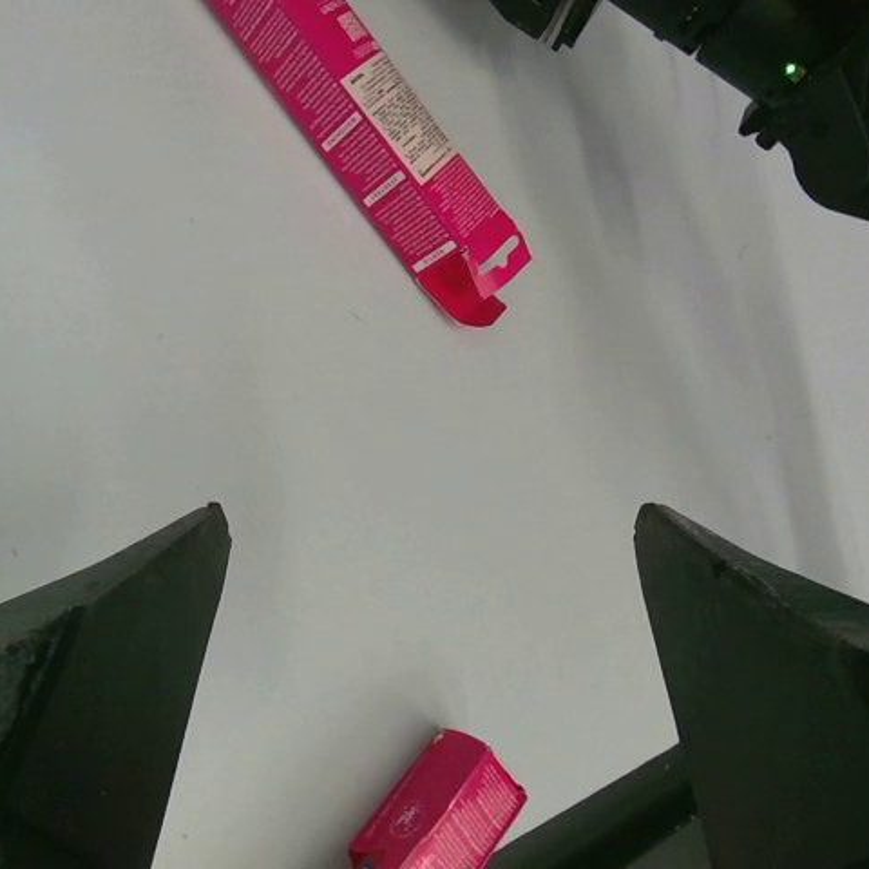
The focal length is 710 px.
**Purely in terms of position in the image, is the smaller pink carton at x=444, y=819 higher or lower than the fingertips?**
lower

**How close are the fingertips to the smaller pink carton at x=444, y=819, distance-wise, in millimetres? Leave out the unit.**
183

